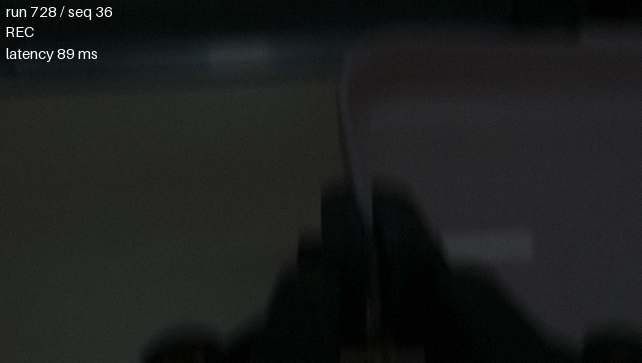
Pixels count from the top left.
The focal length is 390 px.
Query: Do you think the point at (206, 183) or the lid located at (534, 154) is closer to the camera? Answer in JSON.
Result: {"answer": "lid located at (534, 154)"}
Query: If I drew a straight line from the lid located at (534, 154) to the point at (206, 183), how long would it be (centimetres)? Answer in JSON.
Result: {"answer_cm": 18.0}
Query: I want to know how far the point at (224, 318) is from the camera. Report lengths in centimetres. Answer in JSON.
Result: {"answer_cm": 20.3}
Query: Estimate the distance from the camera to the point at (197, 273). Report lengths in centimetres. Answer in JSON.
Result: {"answer_cm": 21.2}
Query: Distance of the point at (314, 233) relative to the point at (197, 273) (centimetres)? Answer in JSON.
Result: {"answer_cm": 6.8}
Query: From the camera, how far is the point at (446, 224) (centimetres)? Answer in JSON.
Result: {"answer_cm": 17.0}
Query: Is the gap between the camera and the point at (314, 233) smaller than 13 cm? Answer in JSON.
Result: {"answer": false}
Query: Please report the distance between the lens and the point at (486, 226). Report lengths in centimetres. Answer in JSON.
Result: {"answer_cm": 17.2}
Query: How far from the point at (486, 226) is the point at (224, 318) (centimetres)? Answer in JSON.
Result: {"answer_cm": 13.8}
